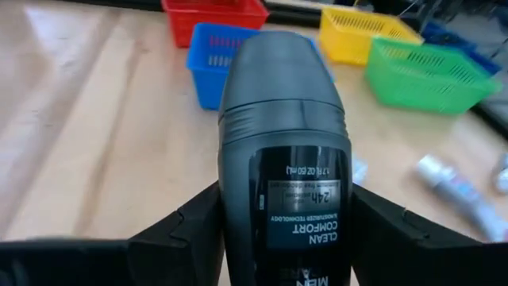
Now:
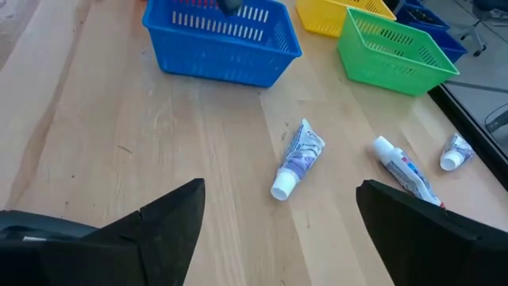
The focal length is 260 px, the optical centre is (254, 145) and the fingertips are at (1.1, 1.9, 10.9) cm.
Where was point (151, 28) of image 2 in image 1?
[194, 69]
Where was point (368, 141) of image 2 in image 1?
[411, 163]
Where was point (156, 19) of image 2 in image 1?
[197, 62]
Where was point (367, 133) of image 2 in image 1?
[410, 156]
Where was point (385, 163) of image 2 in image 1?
[432, 185]
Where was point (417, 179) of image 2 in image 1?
[471, 201]
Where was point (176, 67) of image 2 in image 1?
[213, 104]
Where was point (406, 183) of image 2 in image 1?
[460, 205]
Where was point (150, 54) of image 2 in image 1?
[191, 94]
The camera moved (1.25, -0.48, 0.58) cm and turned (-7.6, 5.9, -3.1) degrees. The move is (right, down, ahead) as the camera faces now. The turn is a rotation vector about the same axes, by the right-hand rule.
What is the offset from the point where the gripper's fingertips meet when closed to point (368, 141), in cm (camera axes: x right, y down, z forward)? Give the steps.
Same point in image 1: (411, 163)
Lens distortion: small
With the camera's turn undone = (411, 163) rotated by (7.6, -5.9, 3.1) degrees = (376, 136)
Shift in x = 376 - 368 = 8 px, too small to triangulate
Depth ≈ 29.9 cm
Right of the camera = (x - centre x) × depth / focal length = (368 - 254) × 29.9 / 260 = 13.1 cm
Down from the camera = (y - centre y) × depth / focal length = (141 - 145) × 29.9 / 260 = -0.5 cm
From the fingertips = (right, down, depth) - fingertips = (13.1, -0.5, 29.9) - (1.1, 1.9, 10.9) = (12.0, -2.4, 19.0) cm
Between the fingers? no
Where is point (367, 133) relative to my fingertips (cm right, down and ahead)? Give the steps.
Same point in image 1: (410, 156)
Lens distortion: small
With the camera's turn undone = (410, 156) rotated by (7.6, -5.9, 3.1) degrees = (376, 129)
Shift in x = 376 - 367 = 9 px, too small to triangulate
Depth ≈ 30.6 cm
Right of the camera ≈ 13.4 cm
Down from the camera ≈ -1.3 cm
From the fingertips = (right, down, depth) - fingertips = (13.4, -1.3, 30.6) - (1.1, 1.9, 10.9) = (12.3, -3.2, 19.7) cm
Between the fingers? no
